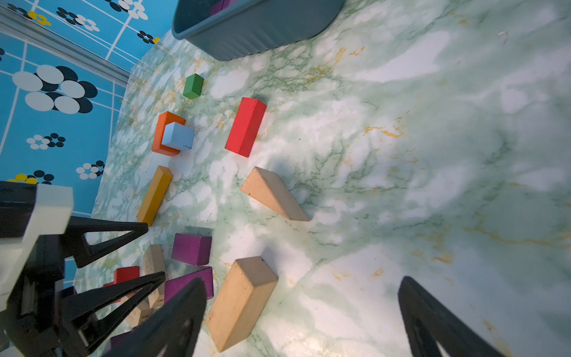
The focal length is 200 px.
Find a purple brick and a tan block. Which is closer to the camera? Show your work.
Purple brick: at (191, 247), depth ≈ 22.4 cm
Tan block: at (250, 281), depth ≈ 15.0 cm
Compare the depths: 15.0 < 22.4
Closer: tan block
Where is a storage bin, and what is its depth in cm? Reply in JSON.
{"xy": [254, 26], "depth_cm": 20.1}
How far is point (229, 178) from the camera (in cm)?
23.5
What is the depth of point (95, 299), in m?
0.18
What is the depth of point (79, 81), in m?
0.59
